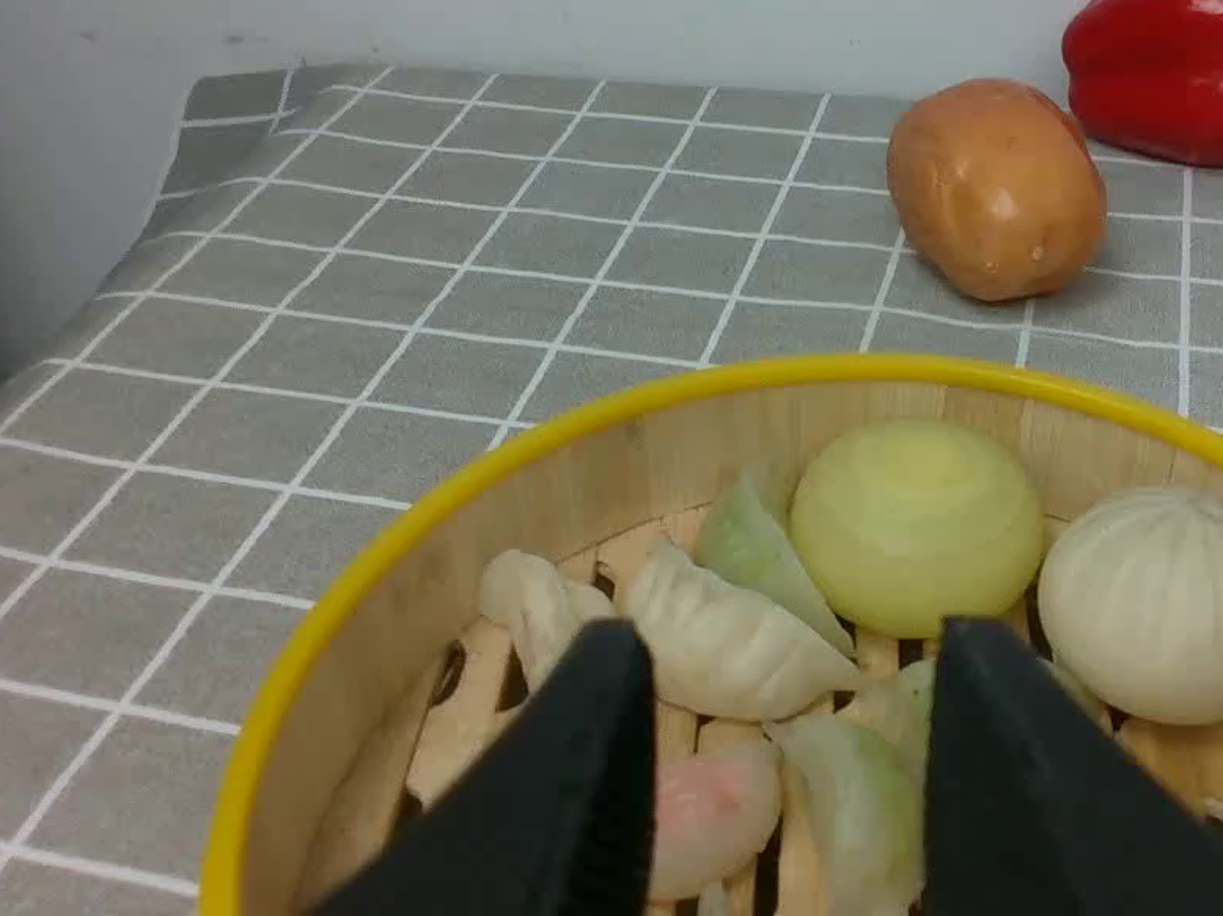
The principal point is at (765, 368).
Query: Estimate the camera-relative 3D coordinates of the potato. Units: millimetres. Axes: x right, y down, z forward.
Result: (67, -55, 416)
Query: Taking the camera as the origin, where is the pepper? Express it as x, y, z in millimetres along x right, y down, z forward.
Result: (146, -111, 482)
